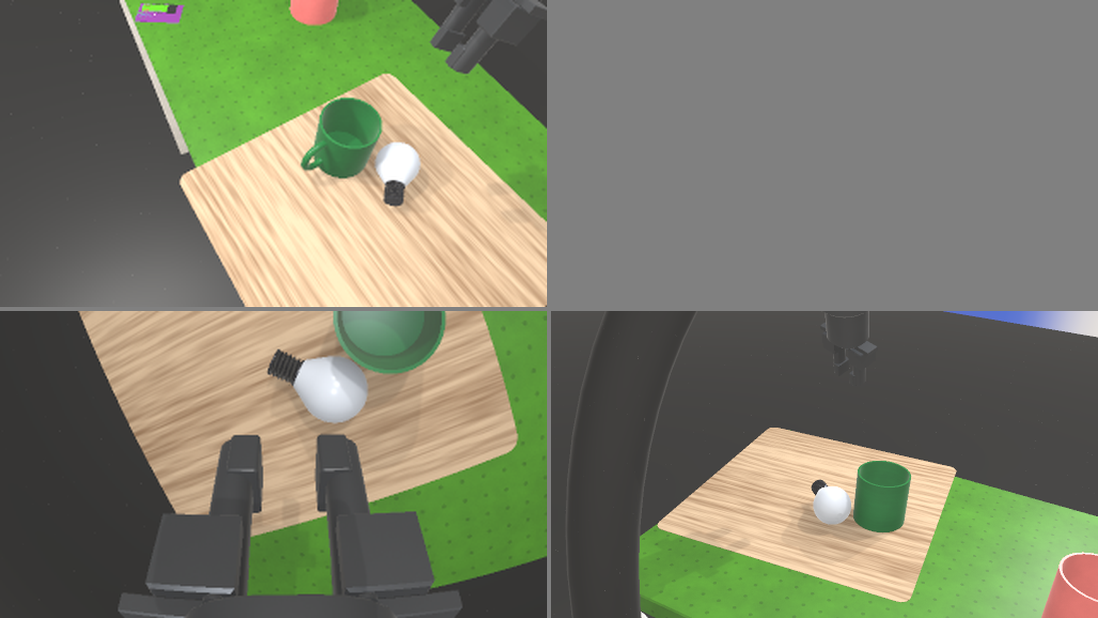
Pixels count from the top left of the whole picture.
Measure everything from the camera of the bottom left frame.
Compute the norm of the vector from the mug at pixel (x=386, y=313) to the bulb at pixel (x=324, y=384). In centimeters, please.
Best guess: 9.5 cm.
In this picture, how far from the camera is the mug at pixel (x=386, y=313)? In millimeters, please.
It's about 323 mm away.
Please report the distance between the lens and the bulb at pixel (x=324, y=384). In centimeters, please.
I'd estimate 30.9 cm.
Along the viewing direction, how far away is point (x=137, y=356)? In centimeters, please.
39.6 cm, roughly.
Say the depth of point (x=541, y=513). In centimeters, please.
Close to 37.0 cm.
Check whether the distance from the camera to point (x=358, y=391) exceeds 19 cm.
Yep
